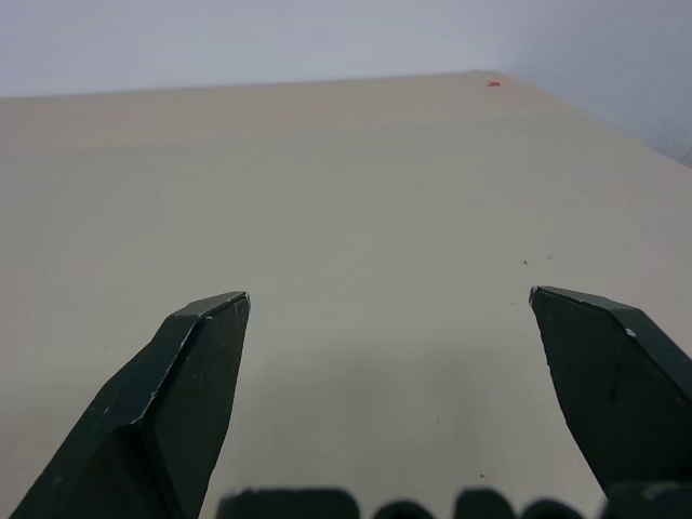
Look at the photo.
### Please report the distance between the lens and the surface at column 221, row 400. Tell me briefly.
Maybe 8.3 centimetres.

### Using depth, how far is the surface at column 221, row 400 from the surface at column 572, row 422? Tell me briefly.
Approximately 7.0 centimetres.

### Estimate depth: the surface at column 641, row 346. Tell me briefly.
6.8 centimetres from the camera.

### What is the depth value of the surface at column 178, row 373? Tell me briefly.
Estimated at 6.5 centimetres.

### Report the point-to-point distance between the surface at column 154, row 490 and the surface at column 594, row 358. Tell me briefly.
roughly 7.8 centimetres

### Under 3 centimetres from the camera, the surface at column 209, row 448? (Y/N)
N

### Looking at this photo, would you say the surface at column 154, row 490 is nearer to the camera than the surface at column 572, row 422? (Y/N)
Y

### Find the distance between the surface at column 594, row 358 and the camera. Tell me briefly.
Somewhere near 7.8 centimetres.

